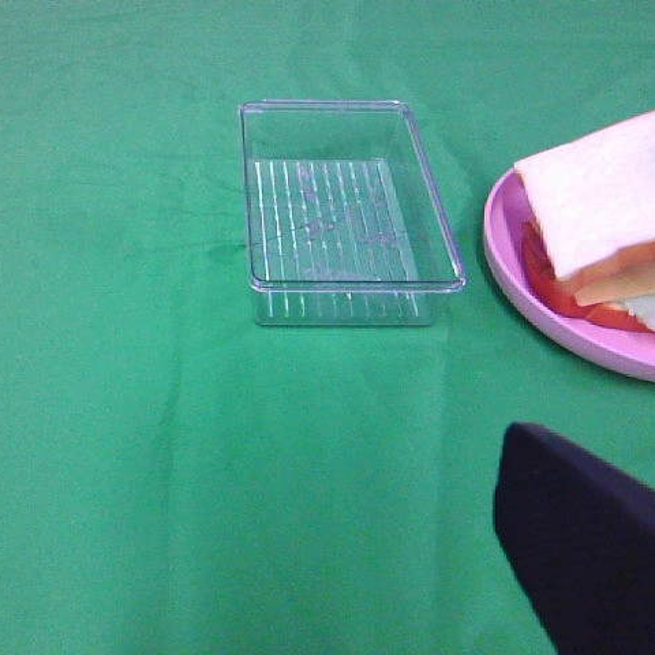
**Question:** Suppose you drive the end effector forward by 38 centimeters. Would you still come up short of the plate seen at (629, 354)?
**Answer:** No

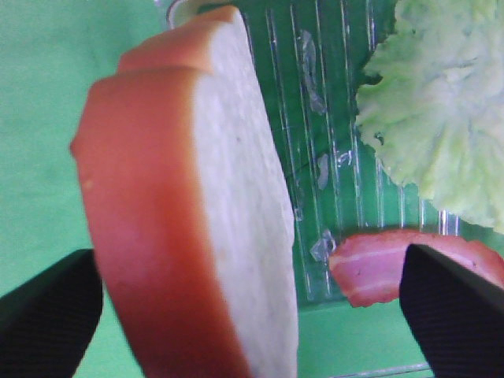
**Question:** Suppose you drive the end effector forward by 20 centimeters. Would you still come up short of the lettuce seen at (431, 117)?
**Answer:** No

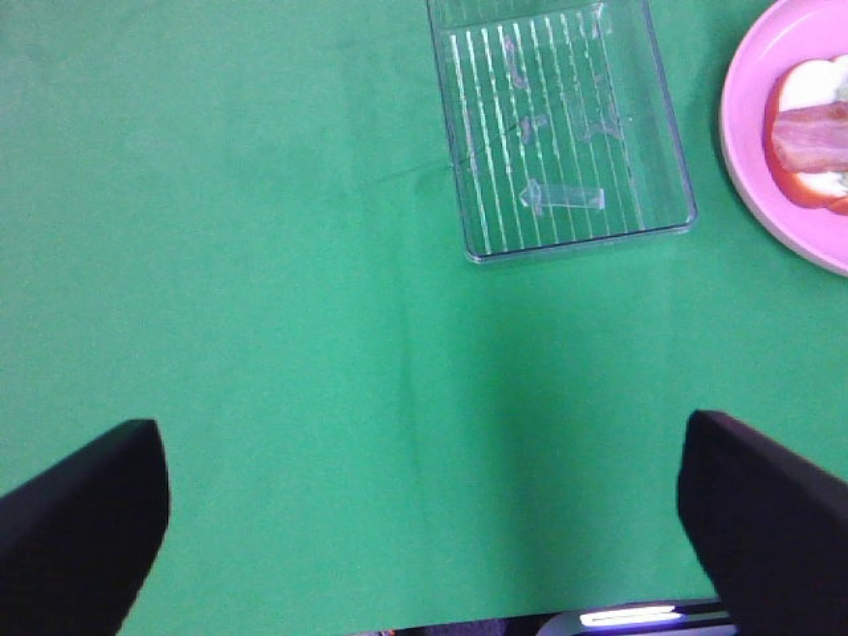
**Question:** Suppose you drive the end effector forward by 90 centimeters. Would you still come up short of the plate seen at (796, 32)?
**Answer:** No

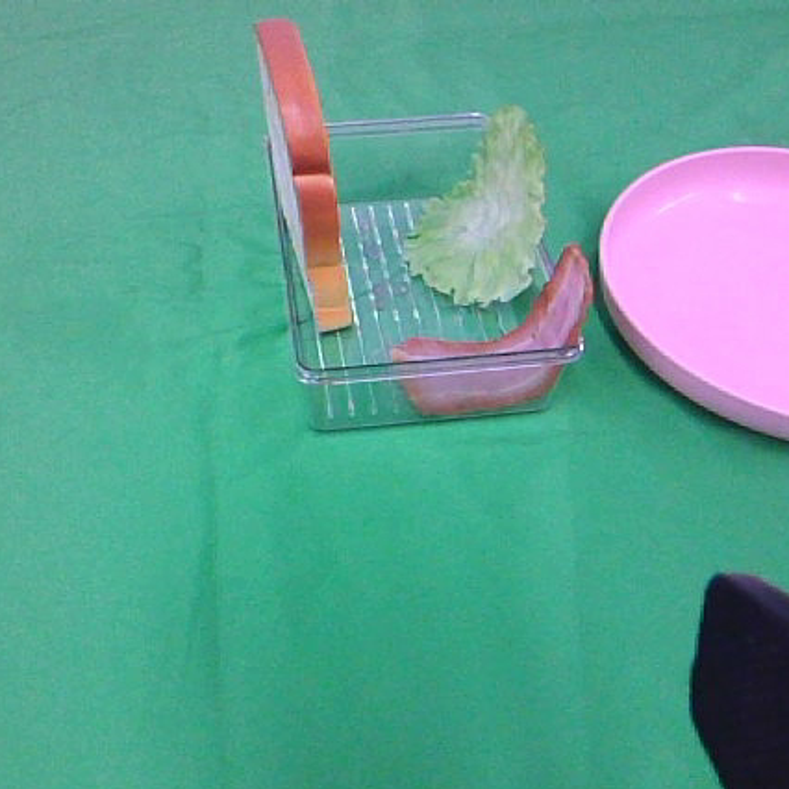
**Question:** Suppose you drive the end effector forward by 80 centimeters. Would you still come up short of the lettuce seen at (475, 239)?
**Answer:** No

